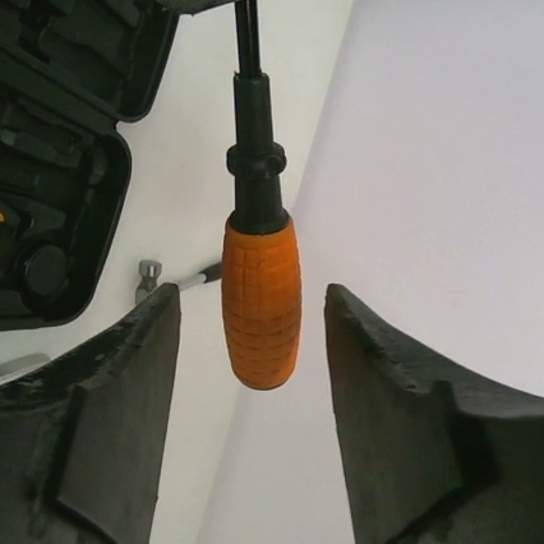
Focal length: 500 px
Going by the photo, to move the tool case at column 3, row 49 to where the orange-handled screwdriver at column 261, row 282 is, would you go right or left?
right
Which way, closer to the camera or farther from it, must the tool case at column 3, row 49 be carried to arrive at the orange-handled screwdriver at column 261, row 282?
closer
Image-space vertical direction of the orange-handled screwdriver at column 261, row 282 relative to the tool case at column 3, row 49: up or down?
down
